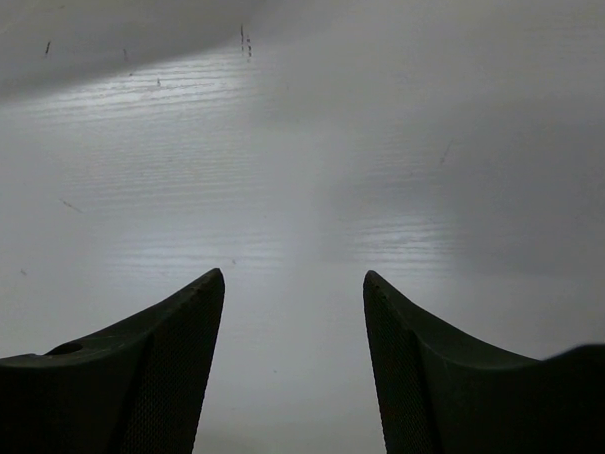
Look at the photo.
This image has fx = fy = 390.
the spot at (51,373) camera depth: 51 mm
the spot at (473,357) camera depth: 69 mm
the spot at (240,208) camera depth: 254 mm
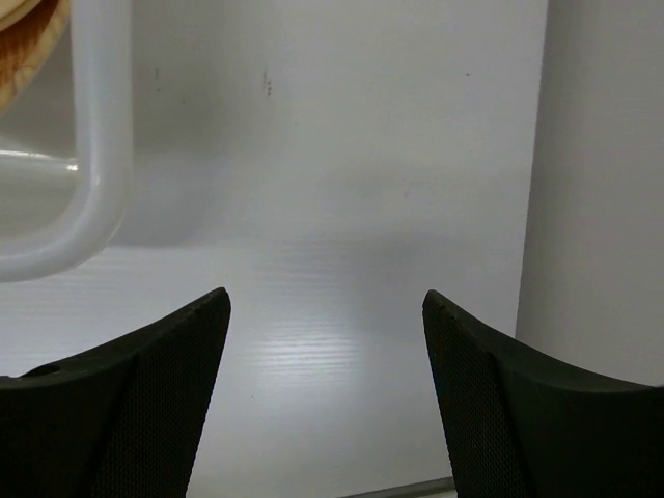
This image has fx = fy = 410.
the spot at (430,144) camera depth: 321 mm
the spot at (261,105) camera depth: 281 mm
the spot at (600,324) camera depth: 338 mm
